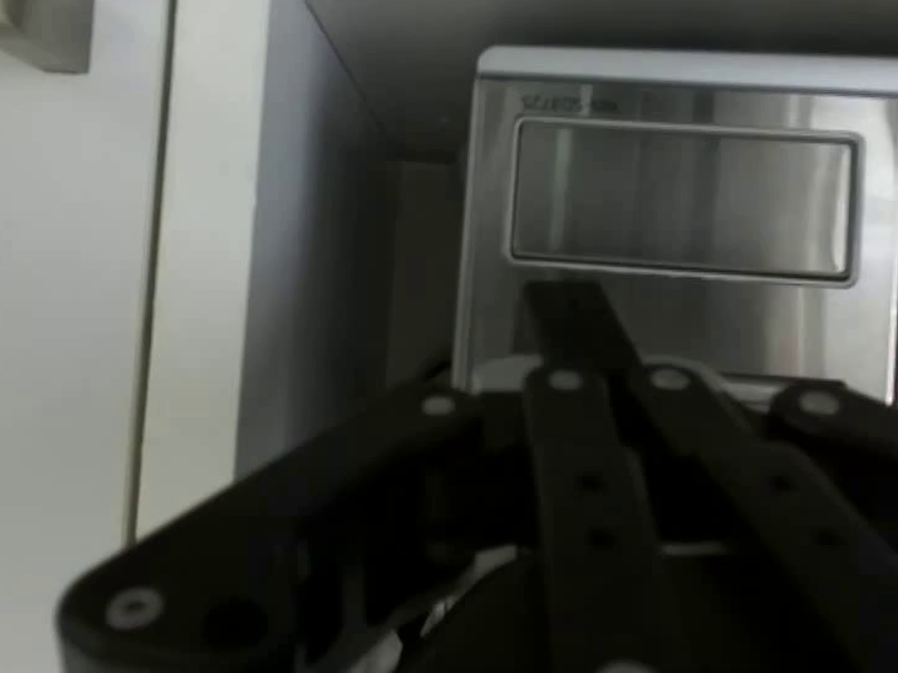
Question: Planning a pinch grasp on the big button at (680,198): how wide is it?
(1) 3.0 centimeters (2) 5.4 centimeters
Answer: 1

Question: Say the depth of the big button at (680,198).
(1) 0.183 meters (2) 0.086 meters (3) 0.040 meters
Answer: 1

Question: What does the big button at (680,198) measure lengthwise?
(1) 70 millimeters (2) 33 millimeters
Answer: 1

